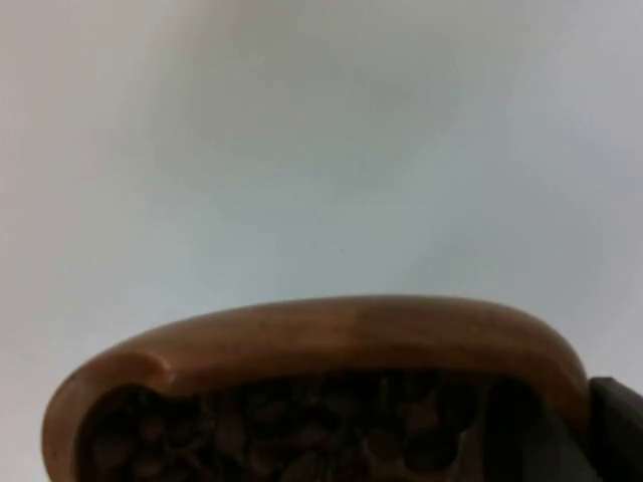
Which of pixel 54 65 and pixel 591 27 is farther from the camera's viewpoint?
pixel 591 27

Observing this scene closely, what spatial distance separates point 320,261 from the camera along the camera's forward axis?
0.946 feet

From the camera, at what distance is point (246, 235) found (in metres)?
0.28

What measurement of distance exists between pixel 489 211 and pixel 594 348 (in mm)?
97

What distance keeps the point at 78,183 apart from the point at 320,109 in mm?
109

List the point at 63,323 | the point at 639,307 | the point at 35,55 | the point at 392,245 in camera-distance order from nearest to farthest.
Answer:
the point at 35,55, the point at 63,323, the point at 392,245, the point at 639,307

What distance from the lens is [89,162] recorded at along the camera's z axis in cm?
26.1

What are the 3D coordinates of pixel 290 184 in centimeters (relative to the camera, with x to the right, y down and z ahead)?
(-1.3, -3.4, 27.9)

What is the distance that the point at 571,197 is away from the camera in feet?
1.01

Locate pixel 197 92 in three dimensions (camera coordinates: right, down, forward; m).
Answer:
(-0.053, -0.071, 0.264)

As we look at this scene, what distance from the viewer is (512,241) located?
30.6 cm

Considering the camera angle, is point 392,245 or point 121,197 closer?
point 121,197

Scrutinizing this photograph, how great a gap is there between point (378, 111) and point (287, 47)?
4.9cm

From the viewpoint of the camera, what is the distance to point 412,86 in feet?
0.93

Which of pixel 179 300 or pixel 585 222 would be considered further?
pixel 585 222

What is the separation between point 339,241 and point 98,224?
107 millimetres

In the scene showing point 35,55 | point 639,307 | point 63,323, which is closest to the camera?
point 35,55

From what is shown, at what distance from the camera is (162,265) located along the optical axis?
0.899 ft

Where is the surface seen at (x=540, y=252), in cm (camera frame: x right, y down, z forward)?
(11.1, -0.3, 31.0)

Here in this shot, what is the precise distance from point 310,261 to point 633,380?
191 millimetres

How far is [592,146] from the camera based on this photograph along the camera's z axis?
0.30m

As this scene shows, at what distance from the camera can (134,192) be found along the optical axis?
0.874 feet
